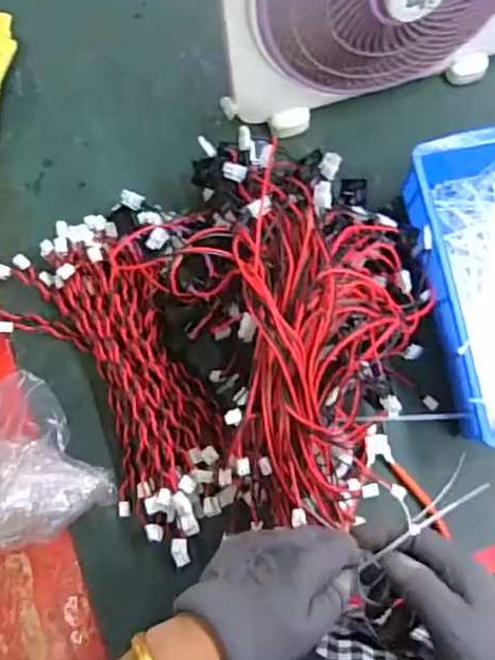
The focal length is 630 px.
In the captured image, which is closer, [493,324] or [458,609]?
[458,609]

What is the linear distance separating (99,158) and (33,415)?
0.28 meters

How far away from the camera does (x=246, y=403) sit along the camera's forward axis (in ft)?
1.71

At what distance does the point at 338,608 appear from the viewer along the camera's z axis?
0.40m

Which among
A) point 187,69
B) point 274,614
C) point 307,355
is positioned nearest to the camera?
point 274,614

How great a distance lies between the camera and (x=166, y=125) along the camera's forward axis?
2.327 feet

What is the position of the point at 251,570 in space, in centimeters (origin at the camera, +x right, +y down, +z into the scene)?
(0.3, 15.1, 38.3)

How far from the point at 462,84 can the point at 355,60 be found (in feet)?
0.56

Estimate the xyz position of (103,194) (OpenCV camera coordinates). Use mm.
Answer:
(-151, -142, 693)

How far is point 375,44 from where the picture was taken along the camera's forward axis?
59.4cm

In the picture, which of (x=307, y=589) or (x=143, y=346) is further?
(x=143, y=346)

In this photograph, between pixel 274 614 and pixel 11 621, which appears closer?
pixel 274 614

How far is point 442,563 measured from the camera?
1.292ft

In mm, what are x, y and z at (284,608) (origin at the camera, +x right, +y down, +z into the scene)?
(23, 169, 367)

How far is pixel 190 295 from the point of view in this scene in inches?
22.78

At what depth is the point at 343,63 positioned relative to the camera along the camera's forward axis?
613 millimetres

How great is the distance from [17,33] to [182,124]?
8.06 inches

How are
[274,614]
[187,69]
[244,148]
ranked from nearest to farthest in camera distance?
[274,614] → [244,148] → [187,69]

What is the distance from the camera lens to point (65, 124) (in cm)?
70.9

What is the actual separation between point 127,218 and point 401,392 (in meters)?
0.32

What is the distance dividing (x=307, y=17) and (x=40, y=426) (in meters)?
0.44

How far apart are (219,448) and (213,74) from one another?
16.12 inches

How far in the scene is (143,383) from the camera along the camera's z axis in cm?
60.2
